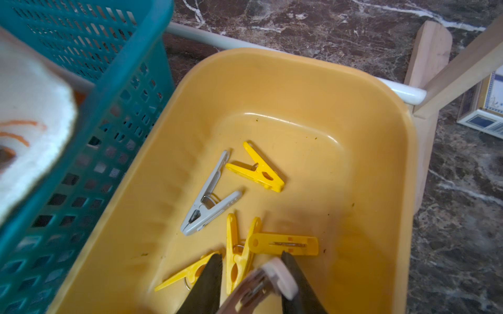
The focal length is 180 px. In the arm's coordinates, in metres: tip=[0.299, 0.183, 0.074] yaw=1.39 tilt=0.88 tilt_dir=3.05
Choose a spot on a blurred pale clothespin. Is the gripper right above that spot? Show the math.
Blurred pale clothespin: at (277, 274)
Going straight down, the gripper lands at: (256, 256)
Offset right in the image: about 0.015 m
Offset up in the image: about -0.003 m
Image right, in the arm's axes = (cos(yaw), sin(yaw)) = (cos(1.39), sin(1.39)) = (0.180, 0.984)
Image up, in the arm's axes = (-sin(yaw), cos(yaw)) = (-0.984, 0.180)
Move = offset right * image right + offset up * image up = 0.015 * (0.180, 0.984) + (-0.003) * (-0.984, 0.180) = (0.006, 0.014) m
New position = tip + move = (0.299, 0.183) + (0.006, 0.014) = (0.305, 0.197) m
Distance to move = sqrt(0.006^2 + 0.014^2) = 0.015 m
Lined up (within 0.02 m)? 0.015 < 0.02, so yes
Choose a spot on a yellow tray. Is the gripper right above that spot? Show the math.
Yellow tray: at (354, 109)
Going straight down, the gripper lands at: (256, 256)
Offset right in the image: about 0.080 m
Offset up in the image: about 0.099 m
Image right, in the arm's axes = (cos(yaw), sin(yaw)) = (cos(1.39), sin(1.39)) = (0.180, 0.984)
Image up, in the arm's axes = (-sin(yaw), cos(yaw)) = (-0.984, 0.180)
Move = offset right * image right + offset up * image up = 0.080 * (0.180, 0.984) + 0.099 * (-0.984, 0.180) = (-0.083, 0.097) m
New position = tip + move = (0.299, 0.183) + (-0.083, 0.097) = (0.216, 0.280) m
Distance to move = sqrt((-0.083)^2 + 0.097^2) = 0.128 m
Lined up (within 0.02 m)? 0.128 >= 0.02, so no
